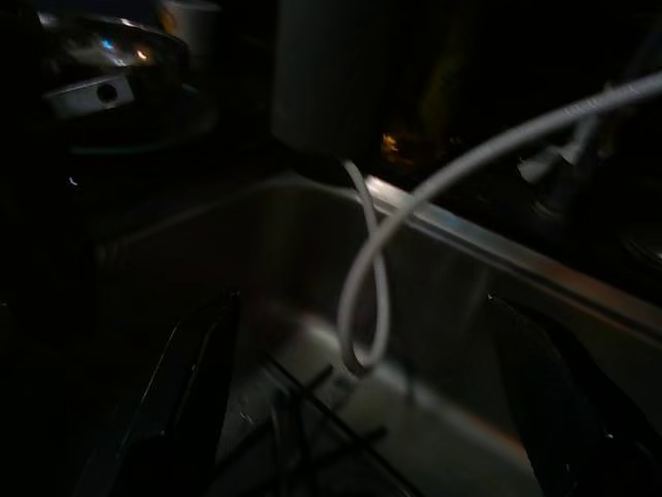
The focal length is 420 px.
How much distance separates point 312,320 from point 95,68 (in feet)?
1.057

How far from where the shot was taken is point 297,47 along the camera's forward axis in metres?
0.371

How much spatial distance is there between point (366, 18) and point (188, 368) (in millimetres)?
344

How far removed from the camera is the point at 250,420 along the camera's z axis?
403 mm

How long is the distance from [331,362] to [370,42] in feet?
1.074

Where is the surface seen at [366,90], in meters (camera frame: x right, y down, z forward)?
(0.032, -0.136, 0.385)

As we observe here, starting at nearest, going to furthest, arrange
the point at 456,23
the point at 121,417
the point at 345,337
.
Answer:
the point at 121,417 < the point at 345,337 < the point at 456,23

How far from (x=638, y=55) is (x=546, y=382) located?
1.164 ft

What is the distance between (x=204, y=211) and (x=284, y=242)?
0.102 metres

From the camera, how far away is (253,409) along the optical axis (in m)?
0.413

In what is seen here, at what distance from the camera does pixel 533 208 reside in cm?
39.5

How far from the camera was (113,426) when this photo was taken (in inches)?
2.58

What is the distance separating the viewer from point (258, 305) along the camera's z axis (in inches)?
18.36

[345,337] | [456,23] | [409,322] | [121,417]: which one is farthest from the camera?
[409,322]

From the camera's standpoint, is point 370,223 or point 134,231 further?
point 370,223

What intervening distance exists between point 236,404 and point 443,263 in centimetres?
24.6

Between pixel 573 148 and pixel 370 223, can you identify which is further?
pixel 370 223

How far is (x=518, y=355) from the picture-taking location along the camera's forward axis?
3.57 inches

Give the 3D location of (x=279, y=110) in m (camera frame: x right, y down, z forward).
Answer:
(-0.051, -0.126, 0.413)

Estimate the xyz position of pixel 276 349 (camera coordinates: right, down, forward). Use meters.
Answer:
(-0.062, 0.124, 0.467)

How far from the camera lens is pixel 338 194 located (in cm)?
42.4

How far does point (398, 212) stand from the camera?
0.285m

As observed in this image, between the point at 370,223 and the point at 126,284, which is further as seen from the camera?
the point at 370,223
